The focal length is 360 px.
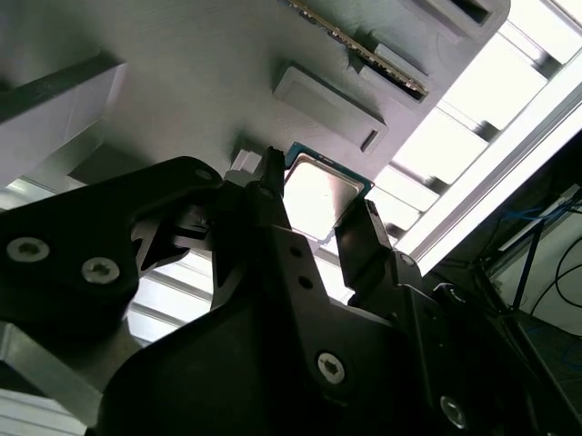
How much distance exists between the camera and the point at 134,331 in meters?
0.297

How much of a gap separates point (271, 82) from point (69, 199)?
0.123 meters

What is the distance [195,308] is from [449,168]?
20.8 centimetres

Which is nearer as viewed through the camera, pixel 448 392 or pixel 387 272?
pixel 448 392

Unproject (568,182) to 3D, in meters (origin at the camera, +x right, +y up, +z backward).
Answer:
(0.742, 0.090, -0.948)

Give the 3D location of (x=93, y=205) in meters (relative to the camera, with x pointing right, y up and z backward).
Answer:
(-0.044, 0.002, -0.080)

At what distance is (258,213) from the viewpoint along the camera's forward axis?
10.2 centimetres

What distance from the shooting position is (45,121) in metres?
0.128

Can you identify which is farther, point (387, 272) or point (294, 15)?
point (294, 15)

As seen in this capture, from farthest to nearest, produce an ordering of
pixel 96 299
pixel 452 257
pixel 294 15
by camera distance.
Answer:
pixel 452 257, pixel 294 15, pixel 96 299

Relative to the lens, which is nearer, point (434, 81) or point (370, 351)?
point (370, 351)

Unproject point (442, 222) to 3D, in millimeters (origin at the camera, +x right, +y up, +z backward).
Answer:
(99, -5, -233)

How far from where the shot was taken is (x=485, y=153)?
20.6 cm

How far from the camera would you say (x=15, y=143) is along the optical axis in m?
0.115

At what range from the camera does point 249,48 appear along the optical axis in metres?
0.169

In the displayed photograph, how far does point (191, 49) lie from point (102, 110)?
0.183ft

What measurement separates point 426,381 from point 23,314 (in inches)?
2.89

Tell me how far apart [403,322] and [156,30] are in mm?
163

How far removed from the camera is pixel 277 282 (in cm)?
7.8

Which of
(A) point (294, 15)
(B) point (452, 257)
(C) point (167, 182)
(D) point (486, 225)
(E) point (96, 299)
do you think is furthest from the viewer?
(B) point (452, 257)

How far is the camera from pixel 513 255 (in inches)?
46.53

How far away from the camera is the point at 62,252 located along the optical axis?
6.6 centimetres

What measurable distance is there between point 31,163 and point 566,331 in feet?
5.816
